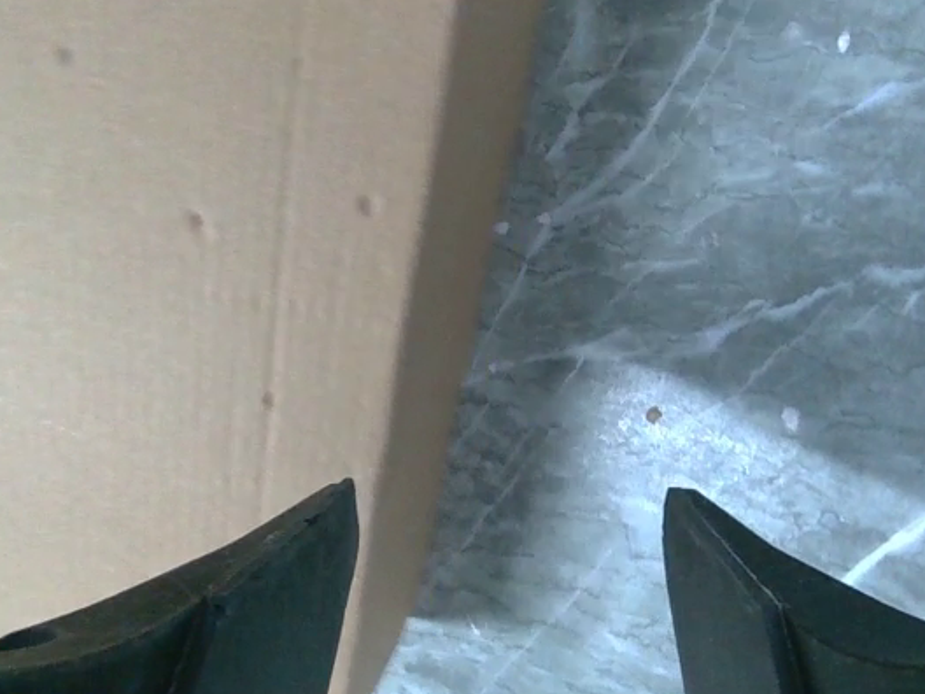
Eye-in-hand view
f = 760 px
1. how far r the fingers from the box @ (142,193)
roughly 112 millimeters
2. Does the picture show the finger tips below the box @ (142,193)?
yes
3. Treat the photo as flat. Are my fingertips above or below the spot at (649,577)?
above
